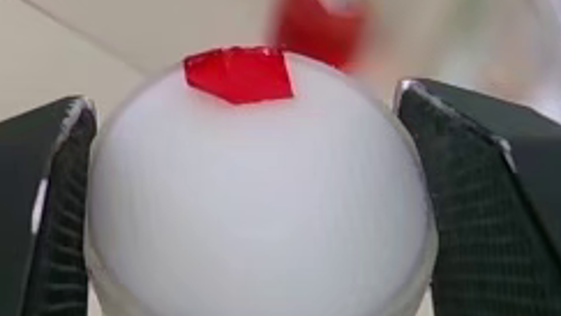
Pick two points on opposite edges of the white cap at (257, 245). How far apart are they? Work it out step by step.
Real size ≈ 3.4 cm
Endpoints: (88, 245), (435, 245)
Size in the image = 435 - 88 = 347 px
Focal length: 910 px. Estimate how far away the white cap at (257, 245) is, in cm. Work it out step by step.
Distance from the camera = focal length × real size / size in the image = 910 × 3.4 / 347 = 8.9 cm
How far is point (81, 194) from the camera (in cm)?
9.3
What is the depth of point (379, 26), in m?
0.377
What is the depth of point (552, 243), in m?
0.066
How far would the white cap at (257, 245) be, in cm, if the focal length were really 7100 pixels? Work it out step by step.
Distance from the camera = focal length × real size / size in the image = 7100 × 3.4 / 347 = 69.6 cm
